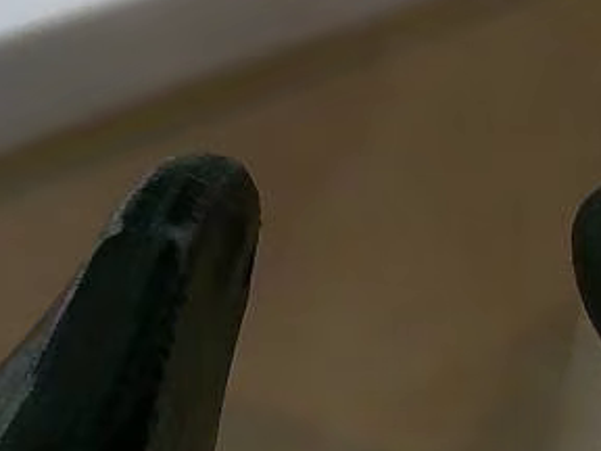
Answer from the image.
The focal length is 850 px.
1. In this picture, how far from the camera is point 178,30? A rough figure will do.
about 0.24 meters
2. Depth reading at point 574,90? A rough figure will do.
about 0.37 meters
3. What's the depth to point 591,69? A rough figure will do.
about 0.37 meters
